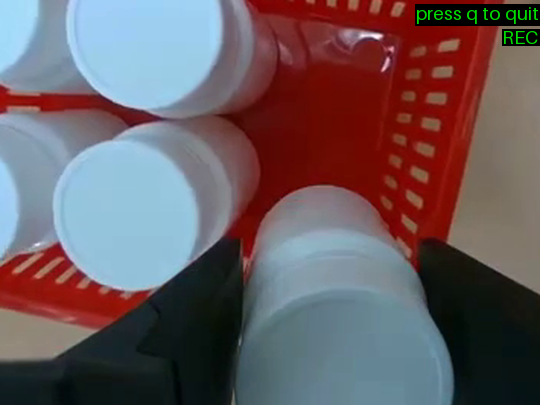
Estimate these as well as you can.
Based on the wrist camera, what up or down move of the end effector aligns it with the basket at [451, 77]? up 3.5cm
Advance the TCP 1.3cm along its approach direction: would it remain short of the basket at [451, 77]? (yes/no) yes
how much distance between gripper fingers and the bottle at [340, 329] 3.6cm
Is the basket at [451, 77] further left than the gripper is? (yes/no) no
